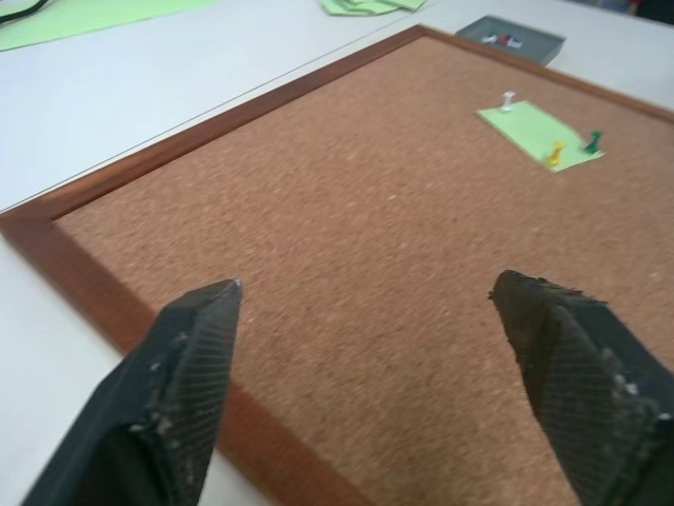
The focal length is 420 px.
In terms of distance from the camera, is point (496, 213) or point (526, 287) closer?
point (526, 287)

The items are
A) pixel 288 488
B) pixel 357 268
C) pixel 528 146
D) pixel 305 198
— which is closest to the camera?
pixel 288 488

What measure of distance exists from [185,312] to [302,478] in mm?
79

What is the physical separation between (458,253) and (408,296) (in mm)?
39

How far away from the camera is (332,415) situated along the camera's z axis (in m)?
0.141

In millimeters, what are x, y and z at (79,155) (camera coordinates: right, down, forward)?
(-154, -61, 246)

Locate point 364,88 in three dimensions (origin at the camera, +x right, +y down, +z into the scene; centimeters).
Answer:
(2.2, -12.7, 31.1)

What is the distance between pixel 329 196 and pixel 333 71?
15.2 centimetres

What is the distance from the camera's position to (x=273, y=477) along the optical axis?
0.128m

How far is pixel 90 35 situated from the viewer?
36.3 centimetres

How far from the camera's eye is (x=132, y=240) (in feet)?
0.622

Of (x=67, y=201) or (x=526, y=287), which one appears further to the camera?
(x=67, y=201)

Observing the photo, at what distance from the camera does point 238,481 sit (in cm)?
12.9

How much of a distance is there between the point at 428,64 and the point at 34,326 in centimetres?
33.2

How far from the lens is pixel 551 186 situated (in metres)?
0.245

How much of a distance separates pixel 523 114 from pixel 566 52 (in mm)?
202

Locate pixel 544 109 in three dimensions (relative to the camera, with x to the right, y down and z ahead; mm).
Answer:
(159, -112, 312)

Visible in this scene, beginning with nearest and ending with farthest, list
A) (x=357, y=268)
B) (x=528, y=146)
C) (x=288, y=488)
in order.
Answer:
(x=288, y=488), (x=357, y=268), (x=528, y=146)

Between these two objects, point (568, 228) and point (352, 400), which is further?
point (568, 228)

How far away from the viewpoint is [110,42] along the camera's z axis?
1.173 feet

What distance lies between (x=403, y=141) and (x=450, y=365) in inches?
6.15

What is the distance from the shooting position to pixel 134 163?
22.6cm

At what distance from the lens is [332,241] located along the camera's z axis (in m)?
0.199
